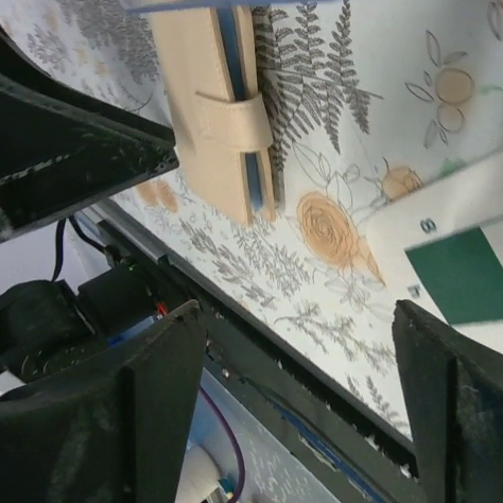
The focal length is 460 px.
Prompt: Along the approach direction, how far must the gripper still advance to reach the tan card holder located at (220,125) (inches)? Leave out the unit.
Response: 3.5

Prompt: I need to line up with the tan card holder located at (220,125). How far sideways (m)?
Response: 0.035 to the left

